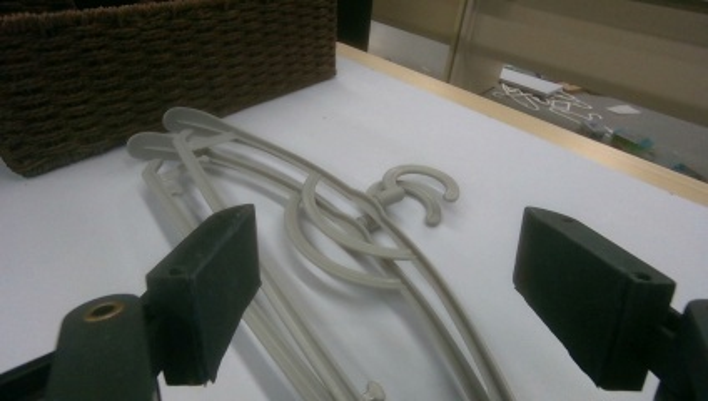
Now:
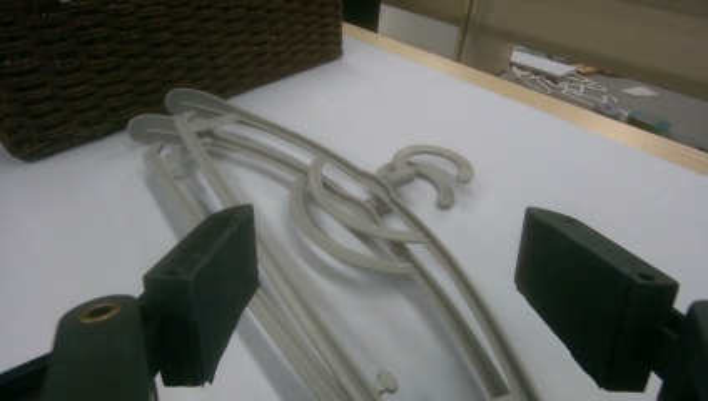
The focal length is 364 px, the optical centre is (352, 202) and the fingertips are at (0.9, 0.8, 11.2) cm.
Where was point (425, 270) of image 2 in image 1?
[413, 286]
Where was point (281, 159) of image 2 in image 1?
[276, 177]
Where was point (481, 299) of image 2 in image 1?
[464, 314]
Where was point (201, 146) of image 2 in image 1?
[198, 163]
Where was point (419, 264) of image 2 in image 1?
[407, 280]
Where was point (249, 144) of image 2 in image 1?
[245, 162]
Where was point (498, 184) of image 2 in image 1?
[483, 203]
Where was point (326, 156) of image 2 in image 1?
[319, 174]
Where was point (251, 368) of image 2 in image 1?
[246, 380]
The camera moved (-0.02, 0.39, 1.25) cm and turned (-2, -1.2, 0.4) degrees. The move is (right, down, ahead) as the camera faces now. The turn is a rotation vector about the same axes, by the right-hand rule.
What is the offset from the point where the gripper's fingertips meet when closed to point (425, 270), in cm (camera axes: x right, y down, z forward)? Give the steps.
In image 1: (413, 286)
Lens distortion: small
Corrected for the turn = (413, 286) rotated by (2, 1.2, -0.4) degrees = (421, 273)
Shift in x = 421 − 425 = -4 px, too small to triangulate
Depth ≈ 22.0 cm
Right of the camera = (x − centre x) × depth ÷ focal length = (425 − 352) × 22.0 ÷ 364 = 4.4 cm
Down from the camera = (y − centre y) × depth ÷ focal length = (270 − 202) × 22.0 ÷ 364 = 4.1 cm
Offset = (right, down, depth) − fingertips = (4.4, 4.1, 22.0) − (0.9, 0.8, 11.2) = (3.5, 3.3, 10.8) cm
Is that point where the fingertips would close? no
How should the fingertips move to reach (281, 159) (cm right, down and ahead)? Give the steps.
In image 1: (276, 177)
Lens distortion: small
Corrected for the turn = (276, 177) rotated by (2, 1.2, -0.4) degrees = (283, 165)
Shift in y = 165 − 159 = 6 px, too small to triangulate
Depth ≈ 30.4 cm
Right of the camera = (x − centre x) × depth ÷ focal length = (281 − 352) × 30.4 ÷ 364 = -5.9 cm
Down from the camera = (y − centre y) × depth ÷ focal length = (159 − 202) × 30.4 ÷ 364 = -3.6 cm
Offset = (right, down, depth) − fingertips = (-5.9, -3.6, 30.4) − (0.9, 0.8, 11.2) = (-6.8, -4.4, 19.2) cm
Is that point where the fingertips would close? no
